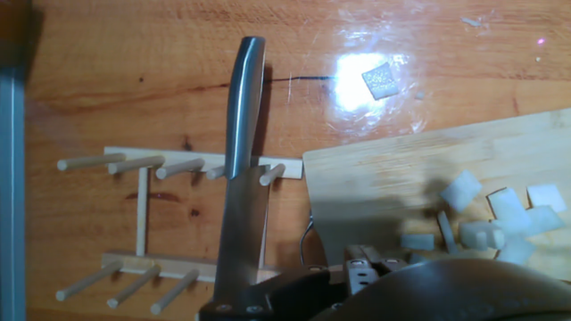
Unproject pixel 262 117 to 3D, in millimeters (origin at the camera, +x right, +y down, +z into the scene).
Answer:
(-30, -48, 426)

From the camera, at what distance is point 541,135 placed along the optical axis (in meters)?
0.38

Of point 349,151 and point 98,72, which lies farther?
point 98,72

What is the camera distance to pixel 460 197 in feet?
1.27

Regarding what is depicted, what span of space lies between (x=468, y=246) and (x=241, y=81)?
252 mm

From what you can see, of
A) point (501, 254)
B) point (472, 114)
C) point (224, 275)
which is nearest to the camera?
point (224, 275)

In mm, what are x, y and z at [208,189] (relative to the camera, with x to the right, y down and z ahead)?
(-90, 30, 438)

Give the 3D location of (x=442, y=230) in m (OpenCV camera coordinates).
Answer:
(0.145, 0.065, 0.387)

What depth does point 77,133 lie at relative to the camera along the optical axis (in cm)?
45.1

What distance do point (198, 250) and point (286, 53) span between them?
23.2 centimetres

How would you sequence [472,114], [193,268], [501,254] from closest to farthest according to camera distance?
1. [501,254]
2. [472,114]
3. [193,268]

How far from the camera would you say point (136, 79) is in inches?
17.32

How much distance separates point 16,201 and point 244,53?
0.34m

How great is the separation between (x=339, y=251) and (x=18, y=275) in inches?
14.64

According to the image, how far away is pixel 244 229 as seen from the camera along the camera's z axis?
0.37m

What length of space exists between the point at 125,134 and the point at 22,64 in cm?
14.3

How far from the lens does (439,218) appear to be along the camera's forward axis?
390mm

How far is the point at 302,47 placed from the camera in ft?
1.37

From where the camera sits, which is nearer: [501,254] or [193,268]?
[501,254]

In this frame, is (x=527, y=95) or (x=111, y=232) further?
(x=111, y=232)

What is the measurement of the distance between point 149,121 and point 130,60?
0.228 feet

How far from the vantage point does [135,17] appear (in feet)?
1.43

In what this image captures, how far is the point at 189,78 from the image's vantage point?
0.43 m
